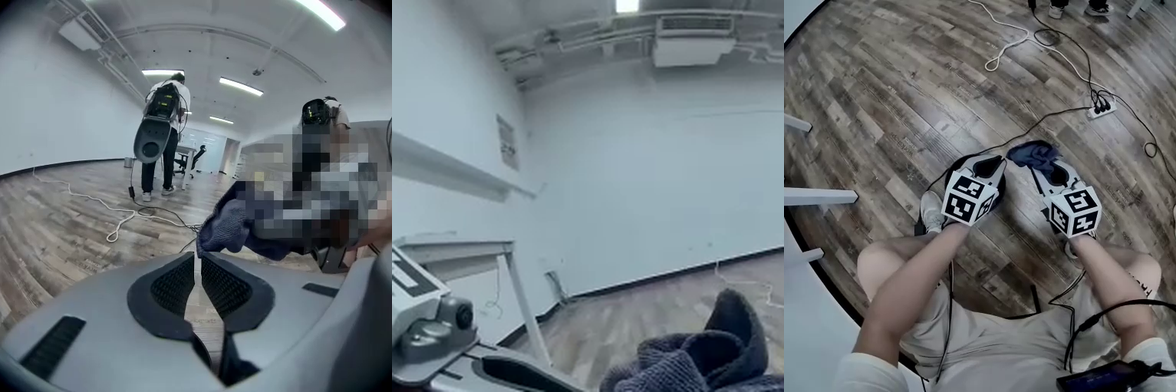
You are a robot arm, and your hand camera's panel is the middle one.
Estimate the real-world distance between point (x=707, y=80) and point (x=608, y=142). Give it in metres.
They're about 1.675m apart.

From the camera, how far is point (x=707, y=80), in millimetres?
Estimated at 3615mm.

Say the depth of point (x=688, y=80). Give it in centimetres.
Maybe 367.0cm.

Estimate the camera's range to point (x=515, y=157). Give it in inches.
About 138.9in from the camera.

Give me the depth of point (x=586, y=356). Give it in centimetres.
The camera is 141.4cm from point (x=586, y=356).

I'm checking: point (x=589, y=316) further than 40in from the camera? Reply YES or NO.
YES.

